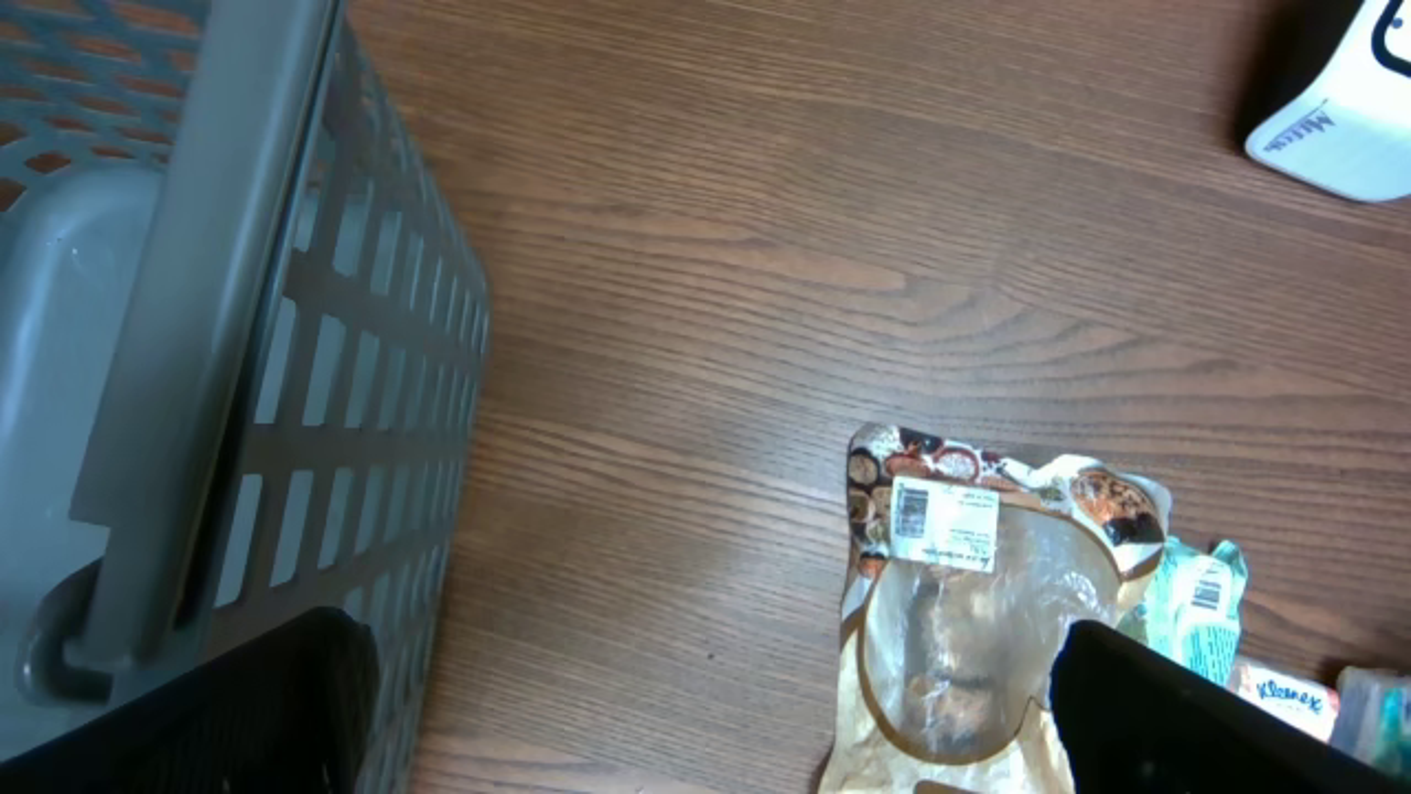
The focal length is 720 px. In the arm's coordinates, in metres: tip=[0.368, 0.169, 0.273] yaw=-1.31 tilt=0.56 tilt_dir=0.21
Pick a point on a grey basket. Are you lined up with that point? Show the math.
Grey basket: pixel (155, 316)
Going straight down, the gripper lands at: (690, 520)
Gap right in the image ≈ -0.082 m
Gap up in the image ≈ 0.047 m
Image right, in the arm's axes = (cos(yaw), sin(yaw)) = (cos(-1.31), sin(-1.31)) = (0.258, -0.966)
Image up, in the arm's axes = (-sin(yaw), cos(yaw)) = (0.966, 0.258)
Move = gap right · image right + gap up · image up = -0.082 · (0.258, -0.966) + 0.047 · (0.966, 0.258) = (0.024, 0.091) m
Target = tip + move = (0.368, 0.169) + (0.024, 0.091) = (0.392, 0.260) m
Distance to move = √(0.024² + 0.091²) = 0.094 m
Lined up (within 0.02 m)? 0.094 ≥ 0.02, so no
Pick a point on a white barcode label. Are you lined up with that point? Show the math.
White barcode label: pixel (942, 514)
Going straight down, the gripper lands at: (690, 520)
Gap right in the image ≈ 0.120 m
Gap up in the image ≈ 0.005 m
Image right, in the arm's axes = (cos(yaw), sin(yaw)) = (cos(-1.31), sin(-1.31)) = (0.258, -0.966)
Image up, in the arm's axes = (-sin(yaw), cos(yaw)) = (0.966, 0.258)
Move = gap right · image right + gap up · image up = 0.120 · (0.258, -0.966) + 0.005 · (0.966, 0.258) = (0.036, -0.115) m
Target = tip + move = (0.368, 0.169) + (0.036, -0.115) = (0.404, 0.054) m
Distance to move = √(0.036² + (-0.115)²) = 0.121 m
Lined up (within 0.02 m)? 0.121 ≥ 0.02, so no
